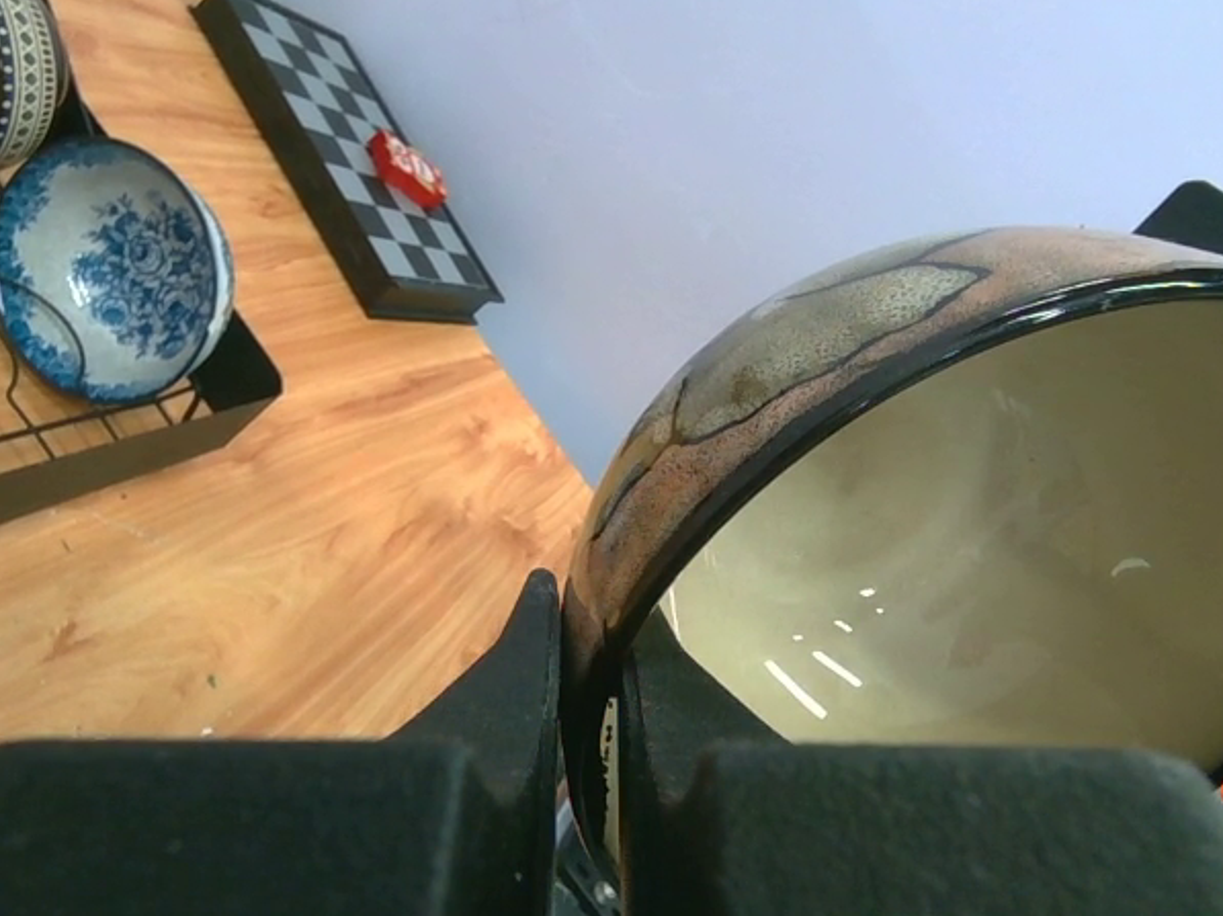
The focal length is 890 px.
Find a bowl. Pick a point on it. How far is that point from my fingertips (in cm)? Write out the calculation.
Where the fingertips would meet: at (593, 588), depth ≈ 14.9 cm
Bowl: at (107, 244), depth ≈ 43.7 cm
Ahead = object depth - fingertip depth = 43.7 - 14.9 = 28.8 cm
Right of the fingertips ≈ -24.3 cm
Down from the fingertips ≈ -13.5 cm
Distance = √(ahead² + right² + down²) = √(28.8² + (-24.3)² + (-13.5)²) = 40.0 cm
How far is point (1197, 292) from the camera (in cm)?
9.3
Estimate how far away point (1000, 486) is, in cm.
15.9
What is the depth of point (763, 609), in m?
0.16
